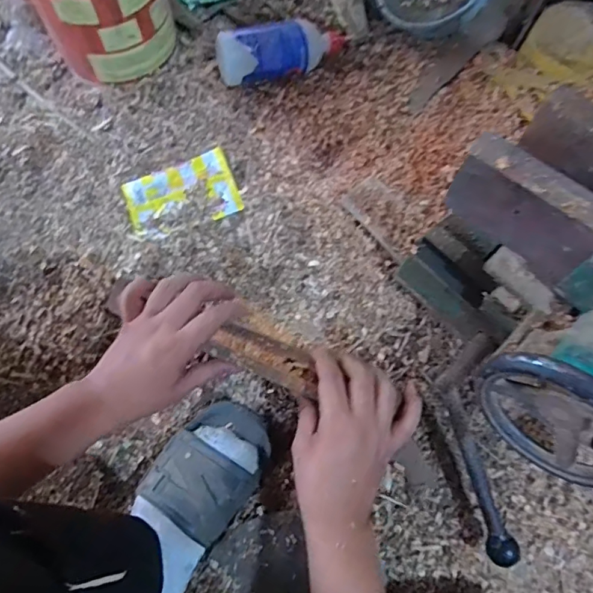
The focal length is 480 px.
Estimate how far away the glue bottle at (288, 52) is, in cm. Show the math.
Opposite edges: (216, 61), (345, 38)
True size ≈ 19.1 cm
Size in the image = √((345 - 216)² + (61 - 38)²) = 131 px
Depth = focal length · true size / size in the image = 480 · 19.1 / 131 = 70.0 cm
